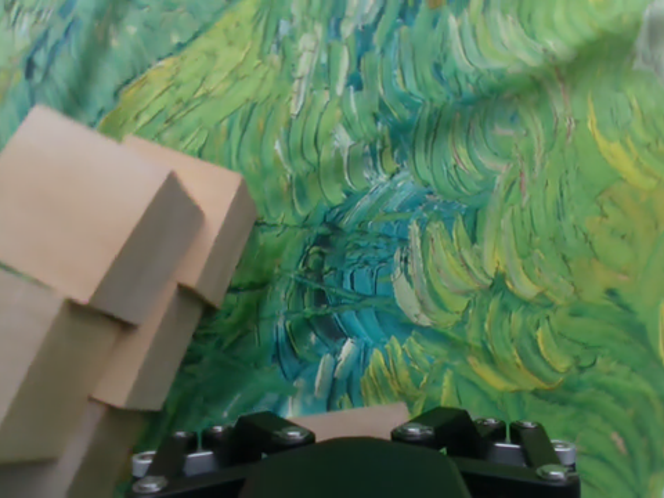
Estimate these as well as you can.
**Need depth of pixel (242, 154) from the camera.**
Approximately 14.4 inches

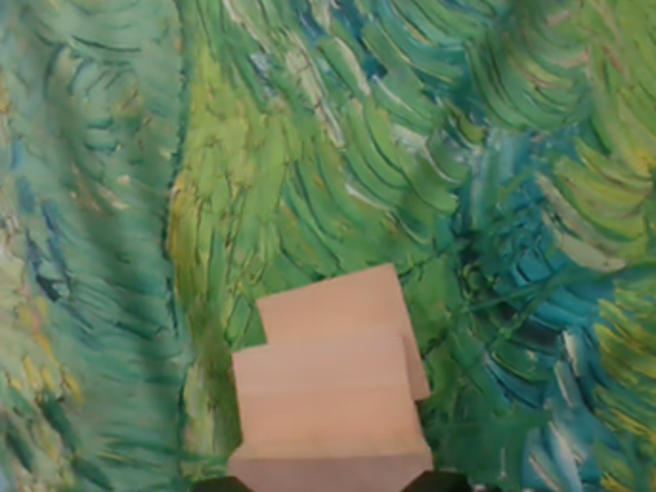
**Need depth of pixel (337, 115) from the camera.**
Approximately 16.7 inches

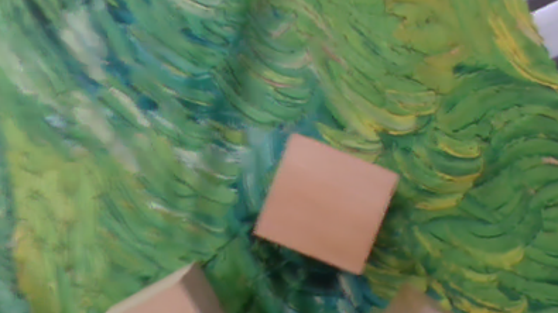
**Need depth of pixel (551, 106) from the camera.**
Approximately 15.3 inches

